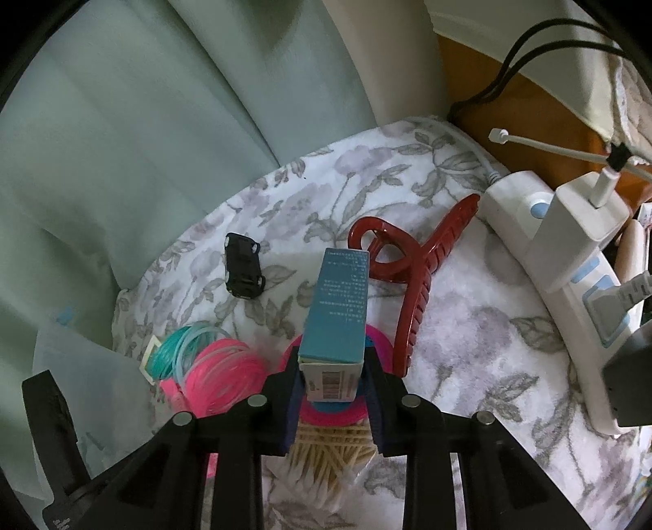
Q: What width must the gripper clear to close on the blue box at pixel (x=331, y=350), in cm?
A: I'd put it at 2.4 centimetres.
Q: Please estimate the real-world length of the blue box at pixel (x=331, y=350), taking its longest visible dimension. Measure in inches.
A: It comes to about 3.1 inches.
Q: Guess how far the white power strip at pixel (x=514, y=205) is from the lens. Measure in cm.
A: About 11.0 centimetres from the camera.
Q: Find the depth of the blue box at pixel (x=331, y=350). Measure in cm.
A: Approximately 9.0 centimetres.
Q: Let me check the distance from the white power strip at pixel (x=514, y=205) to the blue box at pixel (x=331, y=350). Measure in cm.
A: It comes to 13.0 centimetres.
